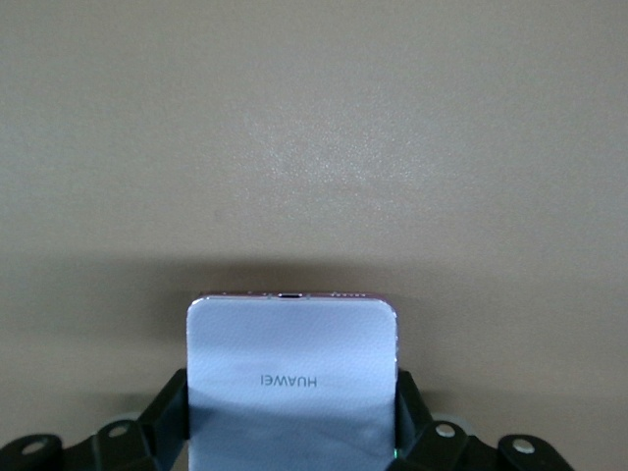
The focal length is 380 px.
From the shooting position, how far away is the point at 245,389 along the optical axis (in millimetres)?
125

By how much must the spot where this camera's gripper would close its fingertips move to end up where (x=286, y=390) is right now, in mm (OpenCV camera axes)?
(0, -13, -39)

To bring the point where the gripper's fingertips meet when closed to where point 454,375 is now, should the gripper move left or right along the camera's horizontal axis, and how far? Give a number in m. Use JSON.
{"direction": "right", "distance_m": 0.065}

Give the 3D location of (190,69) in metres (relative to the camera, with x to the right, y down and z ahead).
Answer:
(-0.048, -0.065, 0.144)

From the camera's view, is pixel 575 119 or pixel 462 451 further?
pixel 575 119

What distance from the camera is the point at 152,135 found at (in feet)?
0.473

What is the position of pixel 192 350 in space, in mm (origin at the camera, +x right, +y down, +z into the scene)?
(-41, 37, 125)

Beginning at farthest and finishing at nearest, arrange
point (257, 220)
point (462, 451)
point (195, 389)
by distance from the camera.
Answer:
point (257, 220)
point (195, 389)
point (462, 451)

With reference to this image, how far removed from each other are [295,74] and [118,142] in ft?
0.238

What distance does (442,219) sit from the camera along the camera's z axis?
14.9 centimetres

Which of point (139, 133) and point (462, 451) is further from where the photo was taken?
point (139, 133)

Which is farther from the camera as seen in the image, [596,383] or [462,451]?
[596,383]

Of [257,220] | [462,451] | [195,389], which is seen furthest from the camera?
[257,220]

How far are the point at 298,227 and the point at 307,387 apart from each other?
2.28 inches

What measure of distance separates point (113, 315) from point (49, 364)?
3.1 cm

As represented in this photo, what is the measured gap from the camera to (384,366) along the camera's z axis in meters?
0.126

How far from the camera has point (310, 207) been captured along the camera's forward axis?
0.482 ft

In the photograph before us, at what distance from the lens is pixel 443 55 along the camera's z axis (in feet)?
0.481

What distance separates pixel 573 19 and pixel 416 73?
2.58 inches

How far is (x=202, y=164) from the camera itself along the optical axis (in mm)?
145

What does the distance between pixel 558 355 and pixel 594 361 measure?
1.5 cm

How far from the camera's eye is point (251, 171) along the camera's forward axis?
146 millimetres

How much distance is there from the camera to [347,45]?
14.5 cm

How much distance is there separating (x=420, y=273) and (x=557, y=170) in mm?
69

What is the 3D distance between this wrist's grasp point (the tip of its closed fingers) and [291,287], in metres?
0.047

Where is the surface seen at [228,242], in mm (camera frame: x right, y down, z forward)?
(-34, 1, 146)
